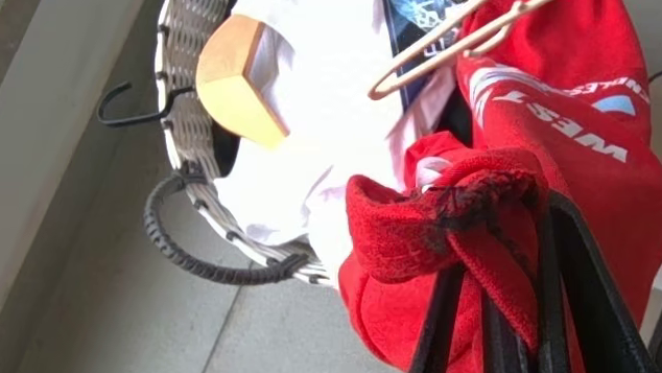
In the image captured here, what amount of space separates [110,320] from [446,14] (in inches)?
24.80

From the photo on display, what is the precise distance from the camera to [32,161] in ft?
2.727

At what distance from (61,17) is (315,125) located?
374 millimetres

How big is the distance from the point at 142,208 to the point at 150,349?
0.185 metres

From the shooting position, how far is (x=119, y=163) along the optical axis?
3.138 ft

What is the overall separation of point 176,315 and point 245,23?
0.465 metres

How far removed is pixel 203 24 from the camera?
642mm

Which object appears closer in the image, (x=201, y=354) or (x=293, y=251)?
(x=293, y=251)

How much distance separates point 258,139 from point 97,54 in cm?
36.4

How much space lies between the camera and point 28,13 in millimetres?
750

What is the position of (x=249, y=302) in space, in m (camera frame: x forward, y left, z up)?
(0.904, 0.103, -0.152)

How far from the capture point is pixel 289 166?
0.565 meters

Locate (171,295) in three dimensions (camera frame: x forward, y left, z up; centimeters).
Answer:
(92.3, 20.2, -14.3)

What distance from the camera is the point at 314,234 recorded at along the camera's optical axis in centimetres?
55.2

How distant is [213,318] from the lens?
907mm

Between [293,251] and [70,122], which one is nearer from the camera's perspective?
[293,251]

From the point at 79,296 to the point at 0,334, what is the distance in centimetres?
9.8

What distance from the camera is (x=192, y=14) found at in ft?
2.073

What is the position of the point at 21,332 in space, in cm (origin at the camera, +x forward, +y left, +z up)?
(92.4, 38.4, -18.8)

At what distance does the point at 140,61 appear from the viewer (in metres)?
0.935
